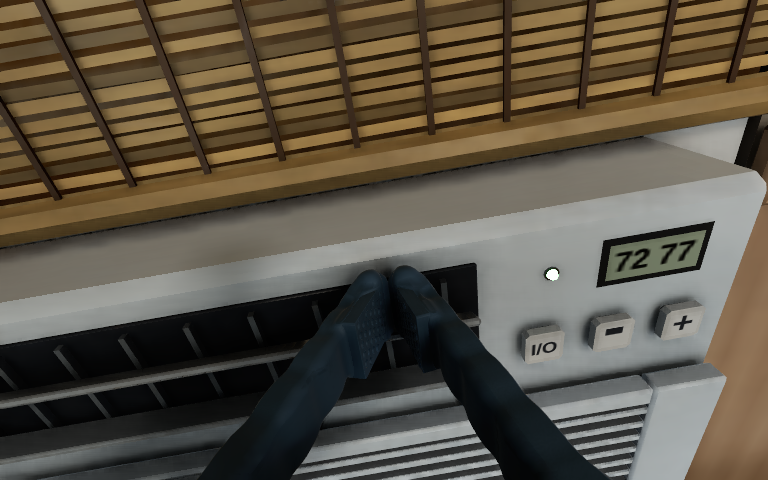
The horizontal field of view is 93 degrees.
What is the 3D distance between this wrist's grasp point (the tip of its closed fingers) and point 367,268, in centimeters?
2.0

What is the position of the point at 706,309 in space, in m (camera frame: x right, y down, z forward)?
(0.191, 0.041, 0.216)

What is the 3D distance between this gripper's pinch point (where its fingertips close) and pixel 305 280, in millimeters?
45

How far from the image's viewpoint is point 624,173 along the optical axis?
8.12 inches

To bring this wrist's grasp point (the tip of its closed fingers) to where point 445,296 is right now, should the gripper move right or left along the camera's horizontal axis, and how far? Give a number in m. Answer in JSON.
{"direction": "right", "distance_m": 0.028}

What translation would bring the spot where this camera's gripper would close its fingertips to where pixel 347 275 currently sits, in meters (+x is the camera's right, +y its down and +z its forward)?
(-0.022, -0.009, 0.010)

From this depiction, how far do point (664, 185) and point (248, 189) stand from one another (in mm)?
225

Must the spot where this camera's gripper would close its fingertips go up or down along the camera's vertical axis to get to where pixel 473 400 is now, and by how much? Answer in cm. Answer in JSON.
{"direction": "down", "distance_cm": 1.7}

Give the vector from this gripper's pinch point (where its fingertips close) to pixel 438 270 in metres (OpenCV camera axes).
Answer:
(0.024, -0.012, 0.012)

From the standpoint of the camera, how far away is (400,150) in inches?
8.50

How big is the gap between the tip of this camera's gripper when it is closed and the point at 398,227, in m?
0.037

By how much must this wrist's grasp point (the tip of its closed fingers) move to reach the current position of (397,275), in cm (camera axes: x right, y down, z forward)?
(0.2, -1.2, -1.7)

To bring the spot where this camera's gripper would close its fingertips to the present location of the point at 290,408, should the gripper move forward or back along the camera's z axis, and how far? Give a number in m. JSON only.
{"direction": "back", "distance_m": 0.073}

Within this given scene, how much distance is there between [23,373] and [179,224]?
110 millimetres

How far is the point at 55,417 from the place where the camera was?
211 millimetres

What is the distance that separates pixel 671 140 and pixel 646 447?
0.698 feet

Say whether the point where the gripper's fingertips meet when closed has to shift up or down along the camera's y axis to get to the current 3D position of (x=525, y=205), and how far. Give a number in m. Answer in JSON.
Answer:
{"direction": "up", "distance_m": 0.045}

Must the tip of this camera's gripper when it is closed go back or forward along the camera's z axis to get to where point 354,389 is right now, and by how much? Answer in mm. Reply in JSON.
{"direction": "forward", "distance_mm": 22}

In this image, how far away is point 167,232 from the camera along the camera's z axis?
0.768 feet

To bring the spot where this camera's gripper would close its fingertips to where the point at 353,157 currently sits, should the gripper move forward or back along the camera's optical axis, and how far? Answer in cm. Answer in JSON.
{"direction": "forward", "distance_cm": 4.1}
